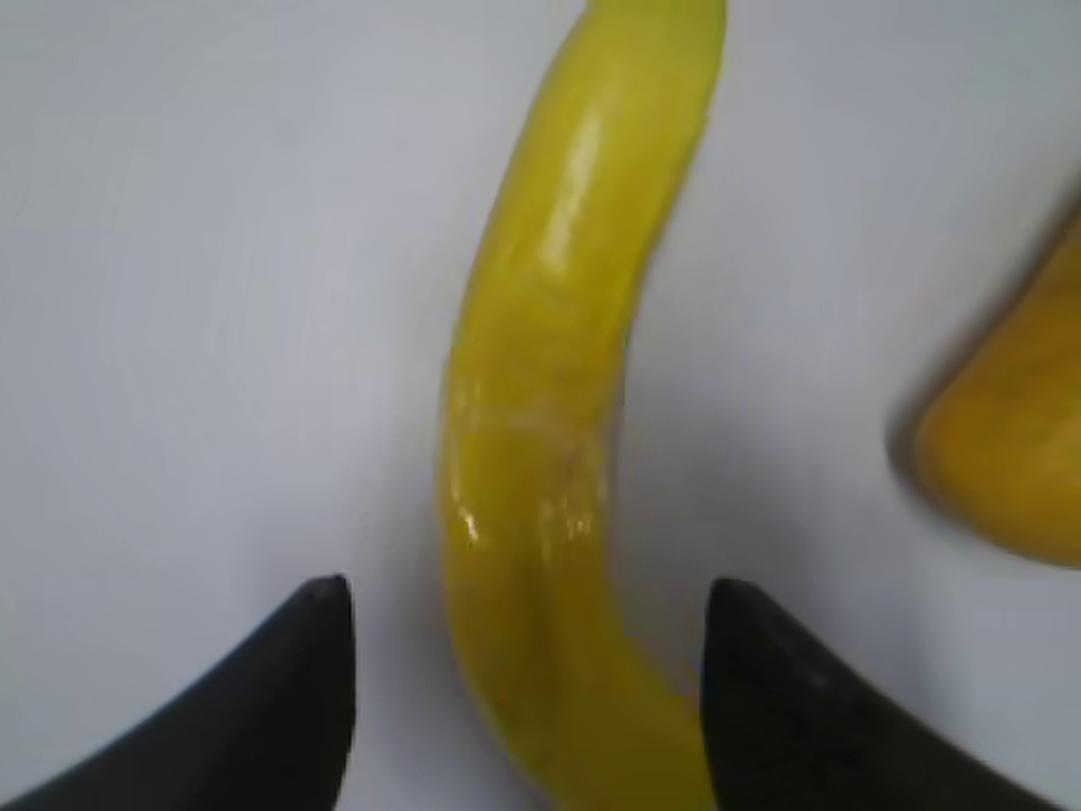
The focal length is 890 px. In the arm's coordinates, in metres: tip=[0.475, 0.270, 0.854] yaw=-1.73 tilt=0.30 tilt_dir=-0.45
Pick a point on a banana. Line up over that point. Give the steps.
Banana: pixel (554, 453)
Where the gripper would land: (503, 562)
Gap right in the image ~ 0.010 m
Gap up in the image ~ 0.019 m
Image right, in the arm's axes = (cos(yaw), sin(yaw)) = (cos(-1.73), sin(-1.73)) = (-0.159, -0.987)
Image up, in the arm's axes = (-sin(yaw), cos(yaw)) = (0.987, -0.159)
Move = gap right * image right + gap up * image up = 0.010 * (-0.159, -0.987) + 0.019 * (0.987, -0.159) = (0.017, -0.013) m
New position = tip + move = (0.475, 0.270) + (0.017, -0.013) = (0.492, 0.257) m
Distance to move = sqrt(0.017**2 + (-0.013)**2) = 0.021 m
Lined up to begin with (within 0.02 m)? 0.021 >= 0.02, so no
